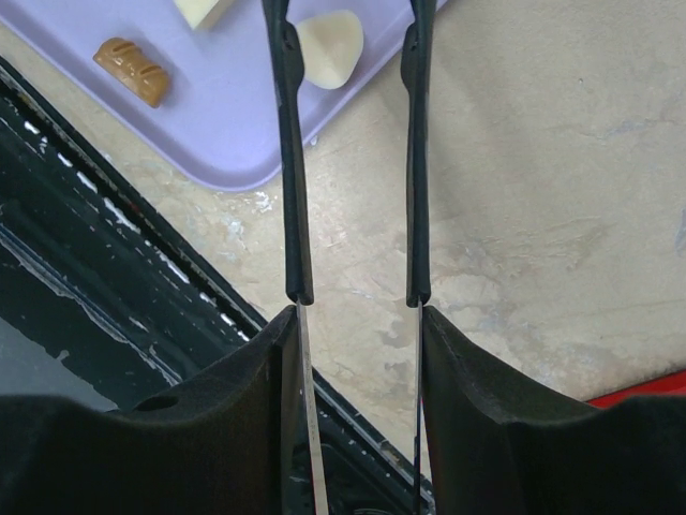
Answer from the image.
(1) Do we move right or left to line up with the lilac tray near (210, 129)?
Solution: Left.
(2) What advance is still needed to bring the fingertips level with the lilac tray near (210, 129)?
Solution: 12.3 cm.
